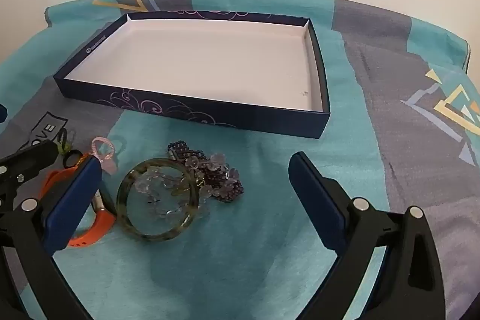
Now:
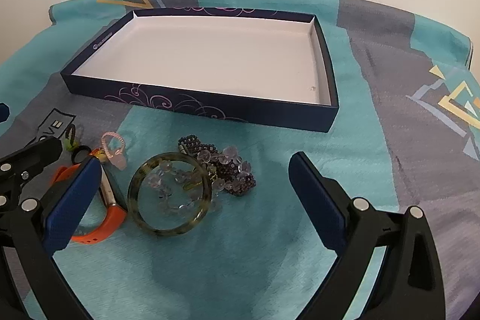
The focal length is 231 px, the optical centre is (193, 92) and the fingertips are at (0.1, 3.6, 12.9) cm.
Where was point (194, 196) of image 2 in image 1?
[182, 202]
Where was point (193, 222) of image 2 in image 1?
[180, 228]
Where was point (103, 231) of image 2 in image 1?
[92, 235]
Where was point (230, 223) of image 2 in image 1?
[218, 229]
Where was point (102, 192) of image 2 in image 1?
[92, 196]
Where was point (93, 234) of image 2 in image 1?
[82, 238]
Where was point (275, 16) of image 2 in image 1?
[269, 20]
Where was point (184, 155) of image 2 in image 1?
[172, 161]
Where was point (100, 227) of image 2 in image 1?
[90, 231]
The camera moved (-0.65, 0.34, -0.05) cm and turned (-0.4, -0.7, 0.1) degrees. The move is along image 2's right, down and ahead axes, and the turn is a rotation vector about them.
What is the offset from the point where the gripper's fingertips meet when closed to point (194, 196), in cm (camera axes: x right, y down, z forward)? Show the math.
Same point in image 1: (182, 202)
Lens distortion: small
With the camera's turn undone = (182, 202) rotated by (0.4, 0.7, -0.1) degrees = (185, 200)
Disparity in x = 185 - 194 = -9 px, too small to triangulate
Estimated depth ≈ 15.1 cm
Right of the camera ≈ 0.0 cm
Down from the camera ≈ 7.4 cm
Offset = (right, down, depth) - fingertips = (0.0, 7.4, 15.1) - (0.1, 3.6, 12.9) = (-0.1, 3.8, 2.2) cm
Would the fingertips close on that exact spot? no
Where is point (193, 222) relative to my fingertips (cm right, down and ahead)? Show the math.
Same point in image 1: (180, 228)
Lens distortion: too large to triangulate
Estimated depth ≈ 12.8 cm
Right of the camera ≈ 0.0 cm
Down from the camera ≈ 8.2 cm
Offset = (right, down, depth) - fingertips = (0.0, 8.2, 12.8) - (0.1, 3.6, 12.9) = (-0.1, 4.6, -0.1) cm
Would the fingertips close on that exact spot? no
